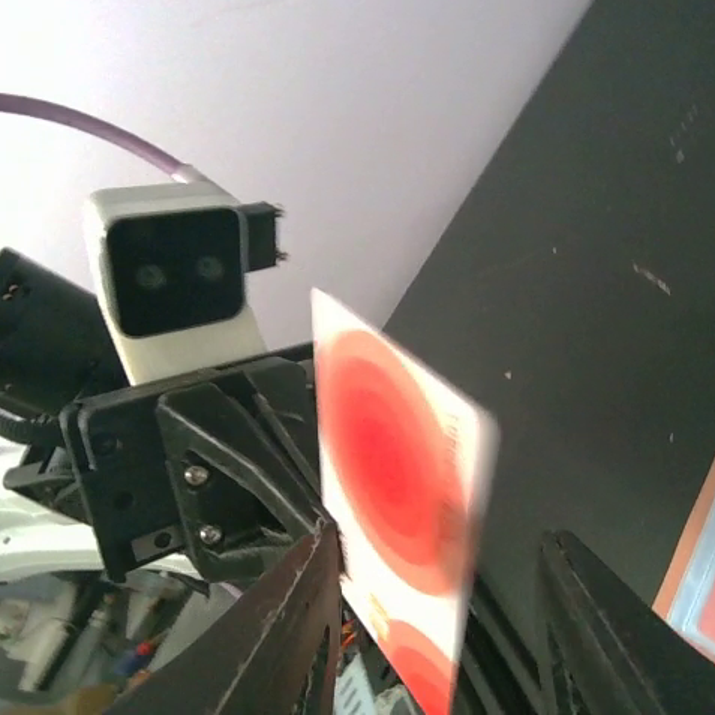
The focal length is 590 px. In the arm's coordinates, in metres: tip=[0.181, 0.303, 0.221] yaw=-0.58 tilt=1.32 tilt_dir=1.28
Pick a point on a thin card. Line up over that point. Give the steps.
Thin card: pixel (406, 445)
Going straight down, the gripper lands at: (449, 566)
Offset right in the picture: about 0.002 m
Offset up in the picture: about 0.018 m
Picture right, in the arm's axes = (cos(yaw), sin(yaw)) = (cos(-0.58), sin(-0.58)) = (0.836, -0.548)
Picture up, in the arm's axes = (-sin(yaw), cos(yaw)) = (0.548, 0.836)
Move = offset right * picture right + offset up * picture up = 0.002 * (0.836, -0.548) + 0.018 * (0.548, 0.836) = (0.012, 0.014) m
New position = tip + move = (0.181, 0.303) + (0.012, 0.014) = (0.193, 0.317) m
Distance to move = sqrt(0.012^2 + 0.014^2) = 0.018 m
Already lined up (within 0.02 m)? 0.018 < 0.02, so yes
